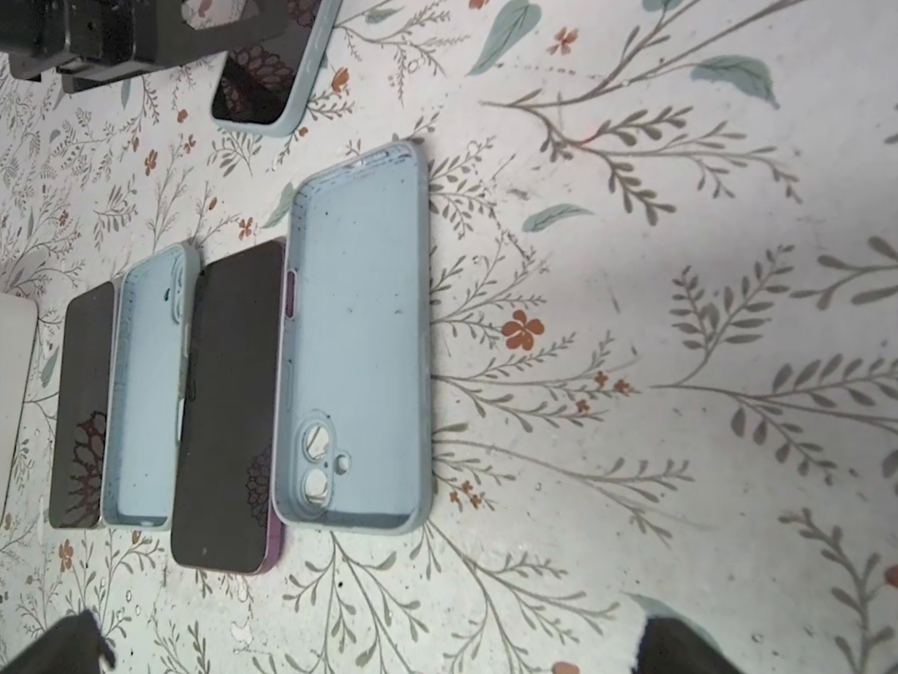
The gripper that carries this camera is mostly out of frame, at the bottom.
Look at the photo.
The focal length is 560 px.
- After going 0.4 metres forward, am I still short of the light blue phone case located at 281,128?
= No
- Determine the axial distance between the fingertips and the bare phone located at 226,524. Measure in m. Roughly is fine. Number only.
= 0.13
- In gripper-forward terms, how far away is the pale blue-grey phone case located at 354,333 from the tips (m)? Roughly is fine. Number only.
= 0.15
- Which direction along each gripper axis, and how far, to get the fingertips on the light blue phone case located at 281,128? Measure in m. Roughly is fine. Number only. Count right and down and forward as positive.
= [-0.05, -0.05, 0.25]
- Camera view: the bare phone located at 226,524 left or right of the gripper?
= left
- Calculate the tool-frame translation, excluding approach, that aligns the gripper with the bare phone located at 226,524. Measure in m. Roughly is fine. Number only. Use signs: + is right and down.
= [-0.07, 0.10]
